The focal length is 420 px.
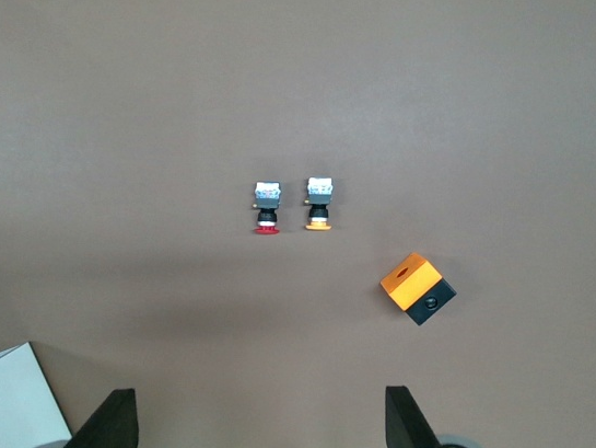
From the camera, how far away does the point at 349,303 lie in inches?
26.50

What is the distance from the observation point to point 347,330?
678mm

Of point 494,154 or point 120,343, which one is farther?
point 120,343

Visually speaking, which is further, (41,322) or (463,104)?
(41,322)

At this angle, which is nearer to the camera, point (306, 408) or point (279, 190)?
point (279, 190)

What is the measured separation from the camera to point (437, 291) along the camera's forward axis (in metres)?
0.591

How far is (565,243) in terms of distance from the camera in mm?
655

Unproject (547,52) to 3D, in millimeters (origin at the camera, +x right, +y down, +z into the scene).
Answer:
(361, -248, 625)

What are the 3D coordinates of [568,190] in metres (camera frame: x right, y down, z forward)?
(0.408, -0.051, 0.646)

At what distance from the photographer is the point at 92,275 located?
2.215 ft

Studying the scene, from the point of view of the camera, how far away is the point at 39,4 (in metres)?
0.631

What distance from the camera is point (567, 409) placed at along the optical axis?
2.248ft

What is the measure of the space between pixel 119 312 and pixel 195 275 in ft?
0.467

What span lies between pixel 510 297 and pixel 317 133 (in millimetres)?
396

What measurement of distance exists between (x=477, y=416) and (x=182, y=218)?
58.1 cm

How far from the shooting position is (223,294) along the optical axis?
2.215 ft

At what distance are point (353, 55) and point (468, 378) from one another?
53.9 cm

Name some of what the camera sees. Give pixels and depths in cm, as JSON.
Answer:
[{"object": "button", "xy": [266, 210], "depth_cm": 64.0}]
